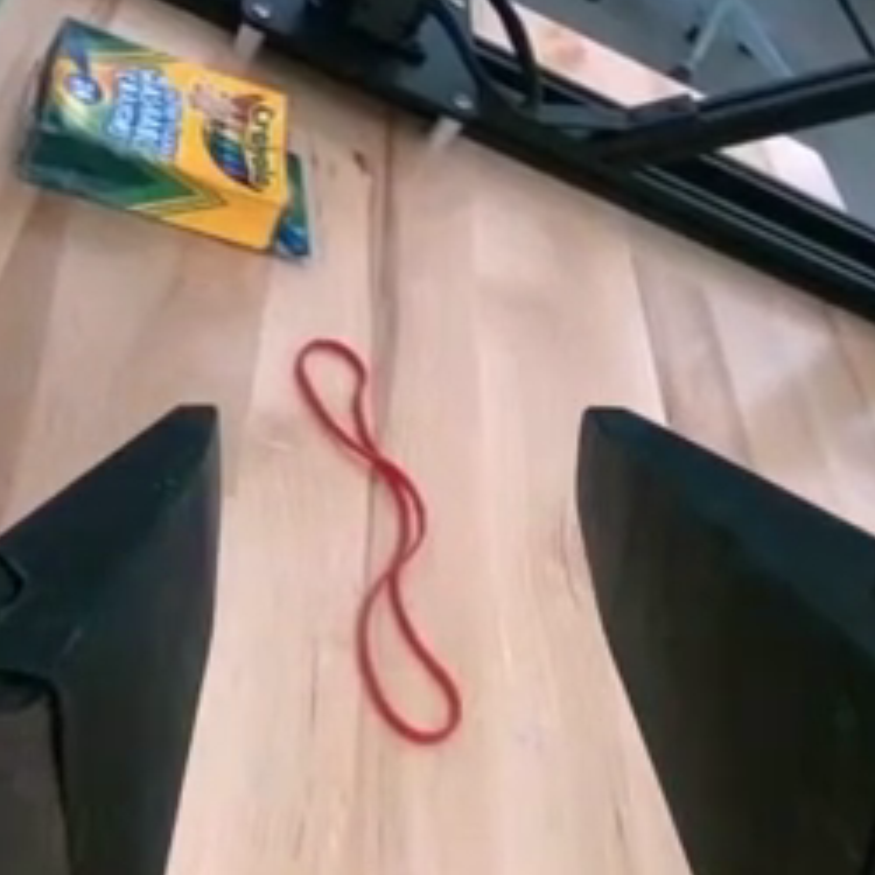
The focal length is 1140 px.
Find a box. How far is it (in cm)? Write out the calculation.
Position in the image: (159, 134)
Endpoints: (36, 96), (297, 175)
Apparent size = sqrt((297 - 36)^2 + (175 - 96)^2) = 273 px
True size: about 10.4 cm
Distance = focal length * true size / apparent size = 1140 * 10.4 / 273 = 43.4 cm
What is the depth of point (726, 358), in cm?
54.2
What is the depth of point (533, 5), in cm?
288.4
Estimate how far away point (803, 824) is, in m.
0.068
